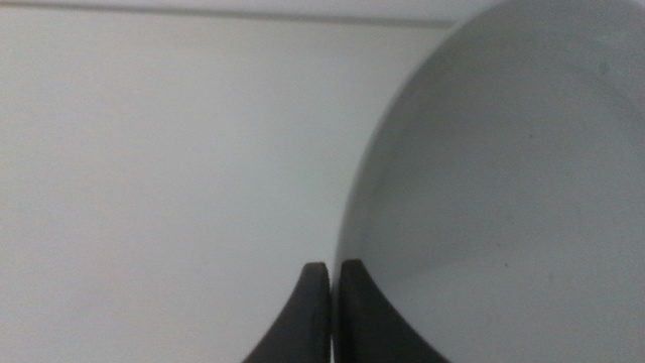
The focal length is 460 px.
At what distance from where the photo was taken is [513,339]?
0.511ft

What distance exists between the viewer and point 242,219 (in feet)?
0.80

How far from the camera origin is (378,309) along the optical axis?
0.09m

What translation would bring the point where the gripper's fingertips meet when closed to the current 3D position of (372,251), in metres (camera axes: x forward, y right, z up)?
(0.023, 0.010, 0.008)

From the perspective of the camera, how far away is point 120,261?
0.23 meters

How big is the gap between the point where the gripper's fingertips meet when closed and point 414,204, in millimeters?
44

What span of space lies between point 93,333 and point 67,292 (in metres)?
0.02

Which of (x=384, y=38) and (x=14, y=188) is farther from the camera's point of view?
(x=384, y=38)

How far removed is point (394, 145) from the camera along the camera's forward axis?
144 mm

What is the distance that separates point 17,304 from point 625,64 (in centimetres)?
27.6

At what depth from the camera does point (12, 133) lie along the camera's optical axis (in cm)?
22.7

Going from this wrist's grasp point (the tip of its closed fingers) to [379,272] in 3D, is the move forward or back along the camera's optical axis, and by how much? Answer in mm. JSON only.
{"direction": "forward", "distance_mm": 23}

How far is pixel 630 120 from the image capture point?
16.5 centimetres

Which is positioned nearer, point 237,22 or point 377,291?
point 377,291

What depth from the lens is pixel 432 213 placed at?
0.490ft

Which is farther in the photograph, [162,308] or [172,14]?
[172,14]

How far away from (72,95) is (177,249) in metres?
0.10

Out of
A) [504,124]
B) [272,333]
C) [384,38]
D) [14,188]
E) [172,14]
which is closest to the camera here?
[272,333]

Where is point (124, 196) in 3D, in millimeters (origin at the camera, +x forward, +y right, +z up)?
(234, -104, -6)

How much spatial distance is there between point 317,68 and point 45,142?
0.15 meters

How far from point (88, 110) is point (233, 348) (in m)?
0.14

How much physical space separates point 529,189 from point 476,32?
0.184ft

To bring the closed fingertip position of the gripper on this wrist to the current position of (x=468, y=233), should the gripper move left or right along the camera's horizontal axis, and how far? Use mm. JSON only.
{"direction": "right", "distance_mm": 43}

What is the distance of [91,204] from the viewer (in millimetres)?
230

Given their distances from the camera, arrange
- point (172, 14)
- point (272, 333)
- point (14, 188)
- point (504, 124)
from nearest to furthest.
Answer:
point (272, 333), point (504, 124), point (14, 188), point (172, 14)

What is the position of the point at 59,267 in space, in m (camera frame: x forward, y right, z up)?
(0.222, -0.130, -0.041)

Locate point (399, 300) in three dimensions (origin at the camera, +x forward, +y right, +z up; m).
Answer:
(0.143, 0.023, -0.037)
